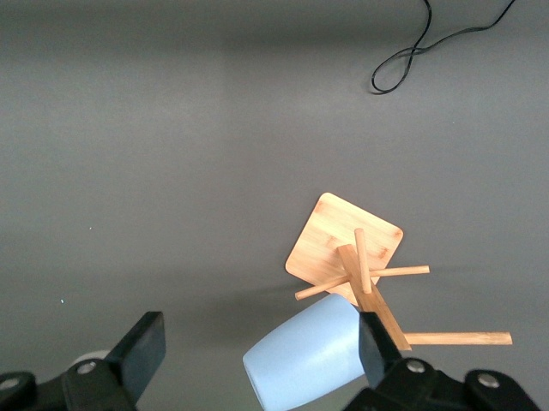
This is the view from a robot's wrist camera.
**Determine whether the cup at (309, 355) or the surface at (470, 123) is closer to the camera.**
cup at (309, 355)

